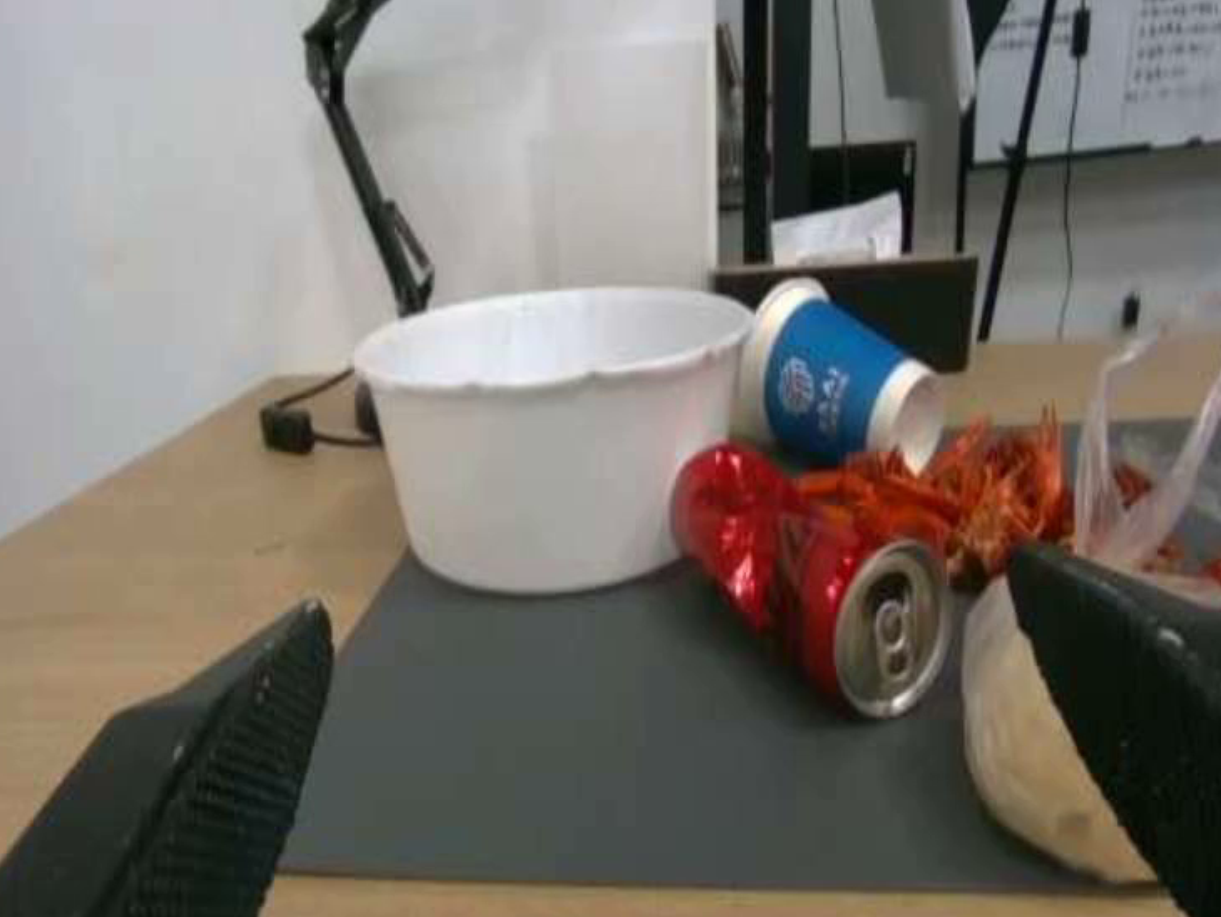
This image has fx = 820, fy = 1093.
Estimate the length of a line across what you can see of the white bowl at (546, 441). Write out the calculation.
Real span: about 17.5 cm
Edges: (388, 455), (726, 427)
Span in the image = sqrt((726 - 388)^2 + (455 - 427)^2) = 339 px
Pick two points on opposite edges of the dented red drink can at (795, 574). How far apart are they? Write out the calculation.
Real span: about 13.4 cm
Edges: (671, 505), (944, 657)
Span in the image = sqrt((944 - 671)^2 + (657 - 505)^2) = 312 px
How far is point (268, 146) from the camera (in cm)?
85.0
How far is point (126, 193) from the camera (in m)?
0.881
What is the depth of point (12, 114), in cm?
87.0
